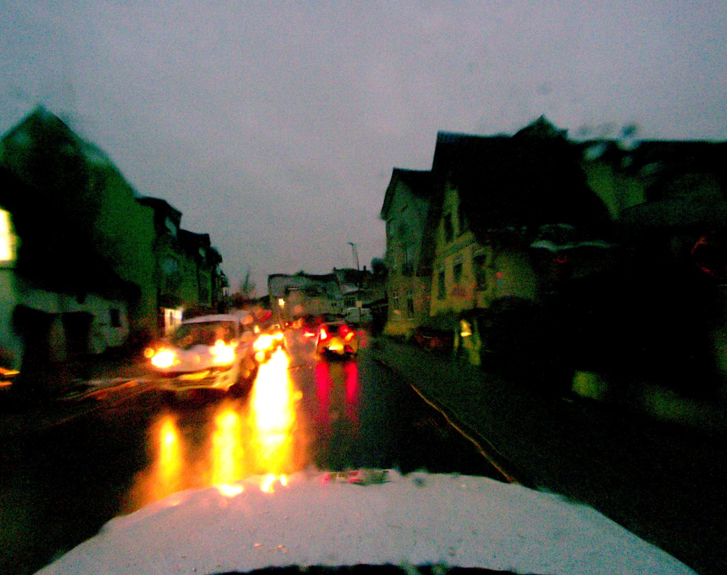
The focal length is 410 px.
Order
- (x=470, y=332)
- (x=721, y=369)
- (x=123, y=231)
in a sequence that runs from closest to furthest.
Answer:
(x=721, y=369) → (x=470, y=332) → (x=123, y=231)

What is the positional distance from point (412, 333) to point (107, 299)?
1693 centimetres

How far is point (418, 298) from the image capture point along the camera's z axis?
28705 mm

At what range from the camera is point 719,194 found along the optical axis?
15576mm

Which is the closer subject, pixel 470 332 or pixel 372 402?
pixel 372 402

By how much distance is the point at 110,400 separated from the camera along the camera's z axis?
8.50 metres

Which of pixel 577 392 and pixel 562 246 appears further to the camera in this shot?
pixel 562 246

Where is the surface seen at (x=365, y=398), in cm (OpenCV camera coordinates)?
(2, 209, 765)

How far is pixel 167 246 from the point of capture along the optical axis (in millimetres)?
25587

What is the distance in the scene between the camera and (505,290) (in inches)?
556

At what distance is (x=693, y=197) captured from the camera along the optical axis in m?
15.4

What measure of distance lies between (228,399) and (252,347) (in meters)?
2.48

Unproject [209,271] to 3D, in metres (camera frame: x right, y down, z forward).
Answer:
(-15.00, -1.45, 39.29)

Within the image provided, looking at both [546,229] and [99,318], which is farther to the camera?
[99,318]

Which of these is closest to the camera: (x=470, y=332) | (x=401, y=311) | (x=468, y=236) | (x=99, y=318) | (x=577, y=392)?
(x=577, y=392)

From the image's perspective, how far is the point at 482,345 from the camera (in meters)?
13.9

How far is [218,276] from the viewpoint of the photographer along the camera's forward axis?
4602 cm

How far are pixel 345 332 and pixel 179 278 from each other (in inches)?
681

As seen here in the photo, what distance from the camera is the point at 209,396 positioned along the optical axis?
27.1ft

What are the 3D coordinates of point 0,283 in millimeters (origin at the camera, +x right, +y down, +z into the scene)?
(-10671, -115, 11695)

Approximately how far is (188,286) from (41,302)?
1709 centimetres

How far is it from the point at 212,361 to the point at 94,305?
13.4 m

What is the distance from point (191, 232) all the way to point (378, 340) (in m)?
19.9
